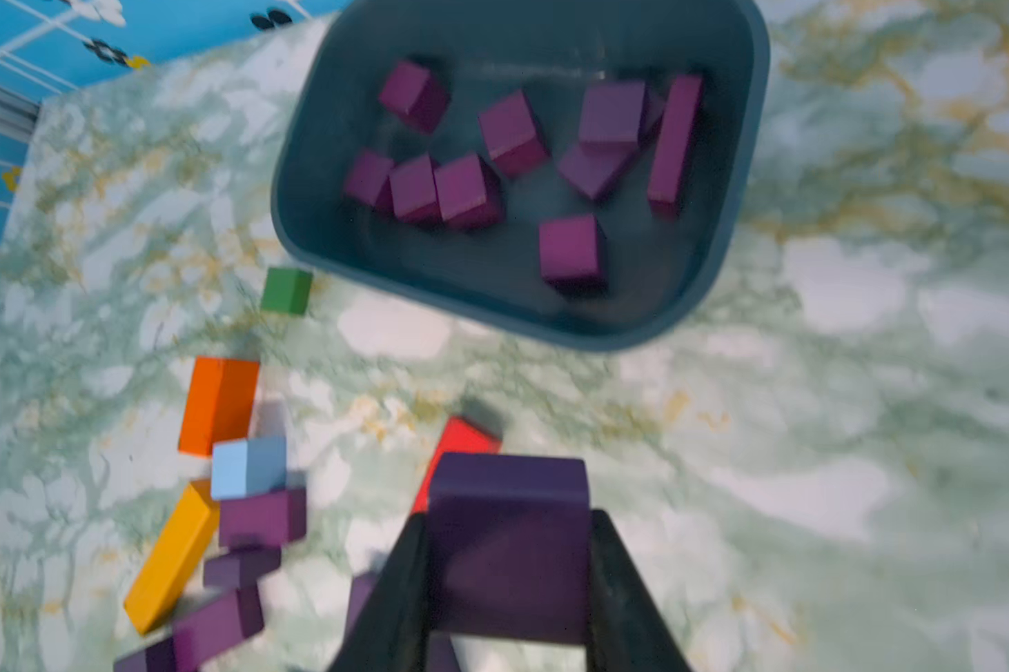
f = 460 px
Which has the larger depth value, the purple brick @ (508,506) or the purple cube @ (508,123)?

The purple cube is further.

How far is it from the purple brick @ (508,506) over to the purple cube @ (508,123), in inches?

Around 8.2 inches.

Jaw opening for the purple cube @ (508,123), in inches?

Something like 1.2 inches.

